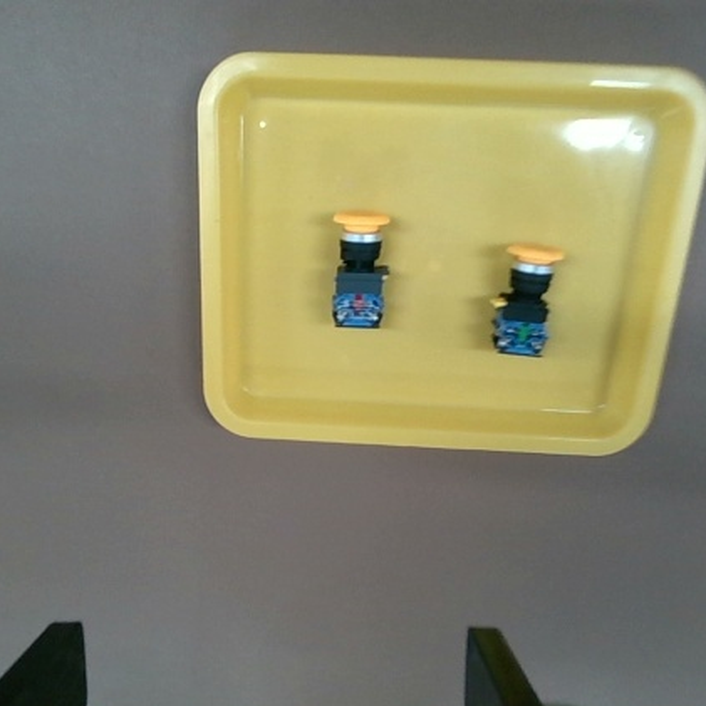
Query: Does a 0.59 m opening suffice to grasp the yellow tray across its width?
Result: Yes.
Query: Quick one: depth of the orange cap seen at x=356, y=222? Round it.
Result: 0.44 m.
